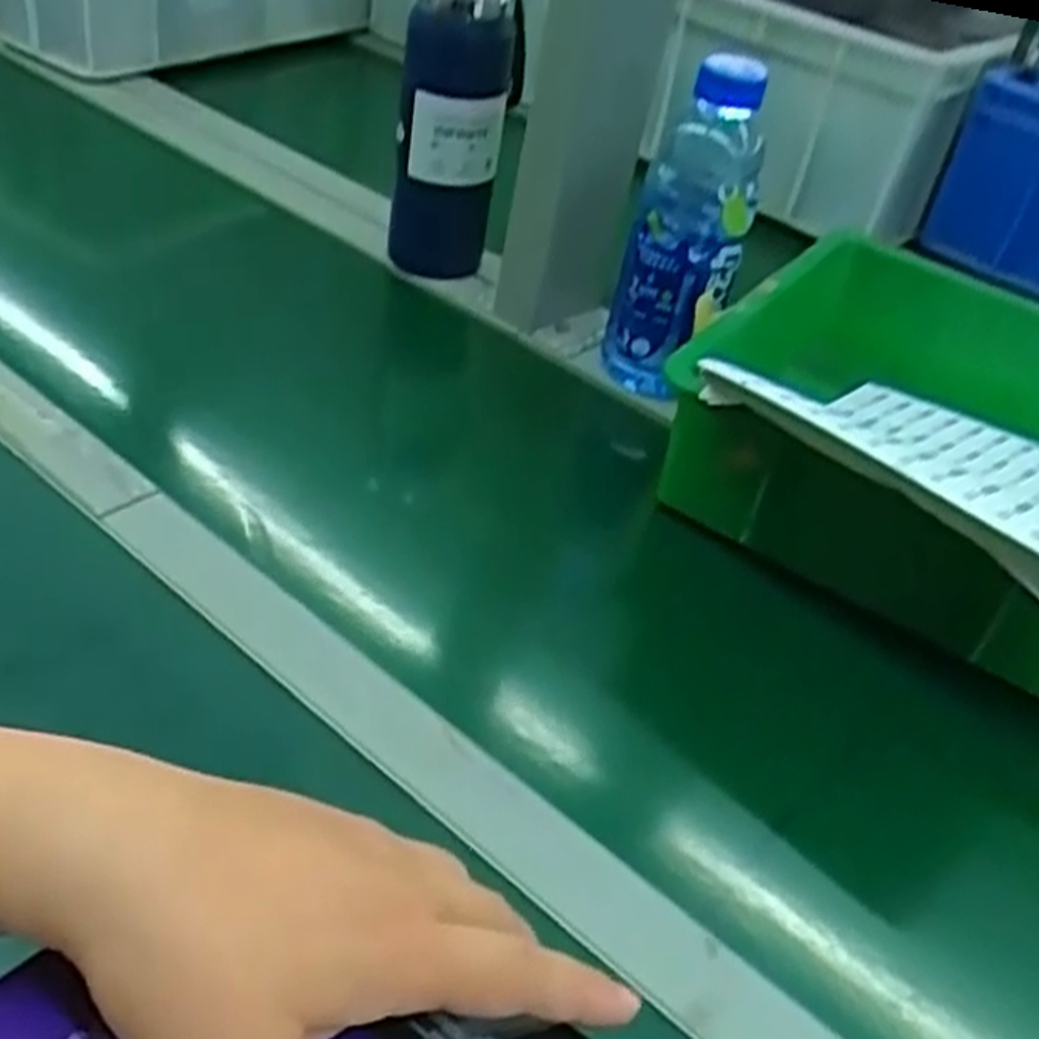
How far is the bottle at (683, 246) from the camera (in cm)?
70.8
